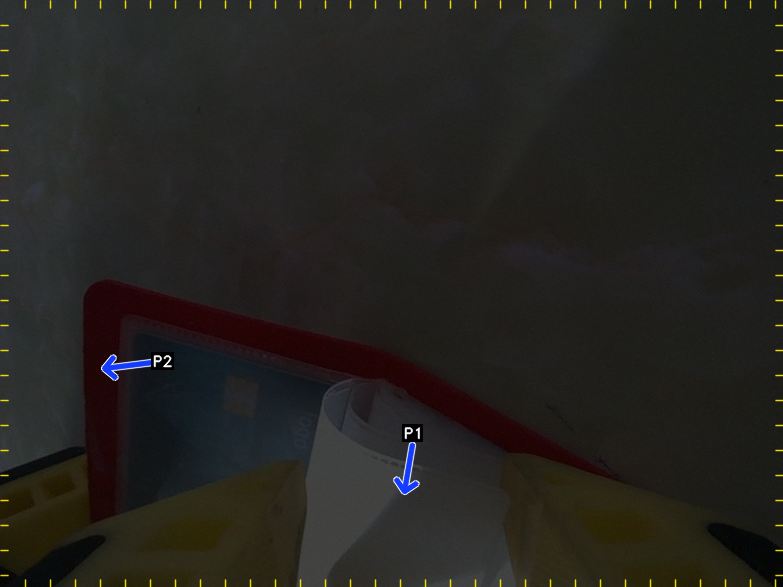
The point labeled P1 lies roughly 5 millimetres from the fingertips.
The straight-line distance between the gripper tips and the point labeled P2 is 89 millimetres.
